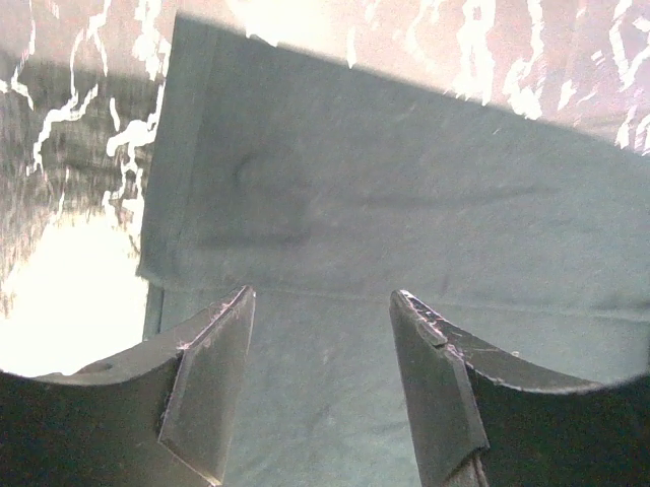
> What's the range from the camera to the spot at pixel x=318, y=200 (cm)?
22.3 cm
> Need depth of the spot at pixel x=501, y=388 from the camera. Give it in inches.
2.3 in
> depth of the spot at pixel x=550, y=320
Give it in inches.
11.8 in
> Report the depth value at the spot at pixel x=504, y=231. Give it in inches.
10.5 in
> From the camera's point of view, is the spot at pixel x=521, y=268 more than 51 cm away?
No
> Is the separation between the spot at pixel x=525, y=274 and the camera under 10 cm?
No
